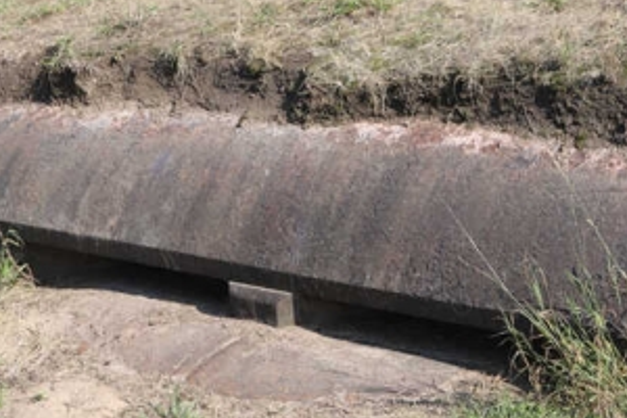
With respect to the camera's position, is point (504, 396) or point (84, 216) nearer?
point (504, 396)

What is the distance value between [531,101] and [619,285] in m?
0.98

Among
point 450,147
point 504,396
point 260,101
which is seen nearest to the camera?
point 504,396

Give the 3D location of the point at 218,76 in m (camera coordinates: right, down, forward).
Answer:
(-0.46, -0.65, 4.93)

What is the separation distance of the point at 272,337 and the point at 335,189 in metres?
0.63

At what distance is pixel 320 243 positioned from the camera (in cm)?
393

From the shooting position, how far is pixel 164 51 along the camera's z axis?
5.20m

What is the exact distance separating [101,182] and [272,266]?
1.19 metres

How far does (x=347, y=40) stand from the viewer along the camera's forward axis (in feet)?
15.5

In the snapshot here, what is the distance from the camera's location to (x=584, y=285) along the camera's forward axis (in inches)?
126

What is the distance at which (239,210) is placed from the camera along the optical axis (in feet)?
13.9

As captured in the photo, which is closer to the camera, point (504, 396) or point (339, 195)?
point (504, 396)

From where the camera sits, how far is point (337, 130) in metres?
4.30

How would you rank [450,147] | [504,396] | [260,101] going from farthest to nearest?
[260,101] > [450,147] > [504,396]

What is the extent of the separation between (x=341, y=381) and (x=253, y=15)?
2390mm

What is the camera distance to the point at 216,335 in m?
4.14

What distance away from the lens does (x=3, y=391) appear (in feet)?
12.8

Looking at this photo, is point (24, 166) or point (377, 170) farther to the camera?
point (24, 166)

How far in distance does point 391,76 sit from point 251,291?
3.54ft

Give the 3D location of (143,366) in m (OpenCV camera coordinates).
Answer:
(-0.67, 0.62, 4.03)

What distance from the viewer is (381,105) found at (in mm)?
4252

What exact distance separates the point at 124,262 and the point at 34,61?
1.46 metres

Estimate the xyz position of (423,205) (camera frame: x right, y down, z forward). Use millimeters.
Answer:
(405, -13, 3742)
